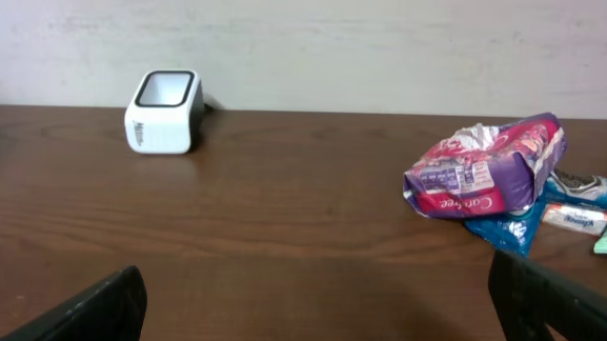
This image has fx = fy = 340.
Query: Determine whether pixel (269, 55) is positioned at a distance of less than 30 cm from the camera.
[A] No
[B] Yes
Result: [A] No
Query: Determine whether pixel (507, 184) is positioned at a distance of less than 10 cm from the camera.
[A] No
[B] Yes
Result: [A] No
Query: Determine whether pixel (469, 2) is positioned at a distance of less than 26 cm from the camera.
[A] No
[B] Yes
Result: [A] No
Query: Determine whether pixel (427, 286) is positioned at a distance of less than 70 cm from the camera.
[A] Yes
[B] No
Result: [A] Yes
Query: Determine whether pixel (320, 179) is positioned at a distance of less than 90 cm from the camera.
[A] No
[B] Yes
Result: [B] Yes
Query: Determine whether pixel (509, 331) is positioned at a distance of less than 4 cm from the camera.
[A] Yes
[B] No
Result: [B] No
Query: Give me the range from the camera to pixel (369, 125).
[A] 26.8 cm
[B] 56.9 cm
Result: [B] 56.9 cm
